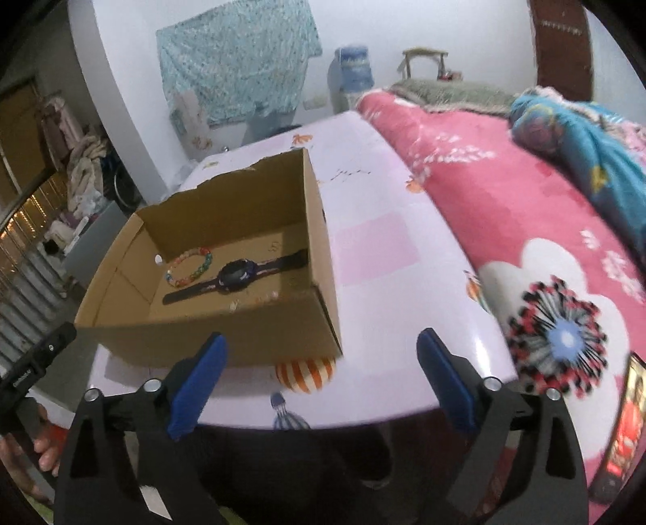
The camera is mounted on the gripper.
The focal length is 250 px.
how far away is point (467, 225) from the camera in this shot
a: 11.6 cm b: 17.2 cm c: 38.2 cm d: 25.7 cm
d
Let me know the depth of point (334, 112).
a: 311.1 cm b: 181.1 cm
b
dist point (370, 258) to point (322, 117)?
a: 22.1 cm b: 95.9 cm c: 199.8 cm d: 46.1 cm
c
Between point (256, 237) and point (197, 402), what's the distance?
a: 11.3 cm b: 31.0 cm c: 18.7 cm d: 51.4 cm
b
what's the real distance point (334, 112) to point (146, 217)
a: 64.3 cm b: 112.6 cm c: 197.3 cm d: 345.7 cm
c
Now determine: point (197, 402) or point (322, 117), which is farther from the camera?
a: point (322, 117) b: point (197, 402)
a
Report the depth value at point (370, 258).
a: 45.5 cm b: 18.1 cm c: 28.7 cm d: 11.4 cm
c
